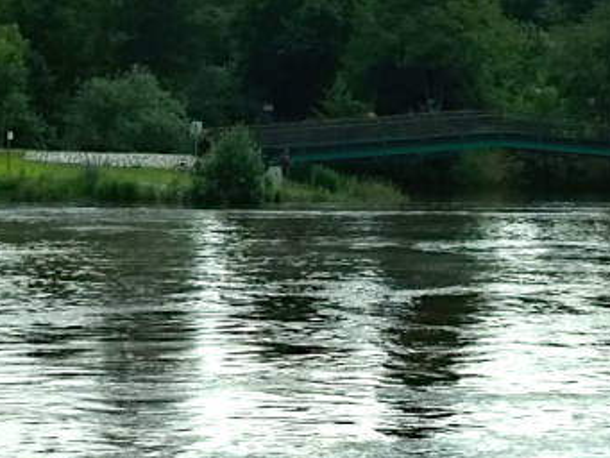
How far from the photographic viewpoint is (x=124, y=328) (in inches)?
1182

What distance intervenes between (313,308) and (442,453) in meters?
15.1

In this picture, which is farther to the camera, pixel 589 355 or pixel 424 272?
pixel 424 272

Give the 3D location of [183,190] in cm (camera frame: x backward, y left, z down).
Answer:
(-7919, 490, -155)

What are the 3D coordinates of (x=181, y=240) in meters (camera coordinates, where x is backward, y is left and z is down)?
(-52.46, 3.29, 0.31)

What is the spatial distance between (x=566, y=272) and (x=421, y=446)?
77.4 ft

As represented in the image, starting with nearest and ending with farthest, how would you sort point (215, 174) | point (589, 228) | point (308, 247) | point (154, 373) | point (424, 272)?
point (154, 373) → point (424, 272) → point (308, 247) → point (589, 228) → point (215, 174)

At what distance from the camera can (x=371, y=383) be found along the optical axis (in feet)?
77.9

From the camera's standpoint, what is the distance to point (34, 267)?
139ft

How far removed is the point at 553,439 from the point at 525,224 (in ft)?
148

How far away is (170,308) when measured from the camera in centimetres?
3330

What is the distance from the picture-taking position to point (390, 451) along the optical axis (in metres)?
18.7

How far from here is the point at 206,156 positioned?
260ft

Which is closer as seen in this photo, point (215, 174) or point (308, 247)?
point (308, 247)

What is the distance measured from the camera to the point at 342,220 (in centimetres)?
6549

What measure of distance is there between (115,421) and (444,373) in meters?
5.70

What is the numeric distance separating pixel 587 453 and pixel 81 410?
5.77m

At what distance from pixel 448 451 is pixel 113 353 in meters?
8.97

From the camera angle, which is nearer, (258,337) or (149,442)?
(149,442)

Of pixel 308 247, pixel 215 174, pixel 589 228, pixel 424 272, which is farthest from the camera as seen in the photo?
pixel 215 174

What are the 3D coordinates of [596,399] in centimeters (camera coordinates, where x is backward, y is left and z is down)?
(-2224, -330, 194)

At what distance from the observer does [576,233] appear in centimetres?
5855

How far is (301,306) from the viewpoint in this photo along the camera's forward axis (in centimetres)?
3399
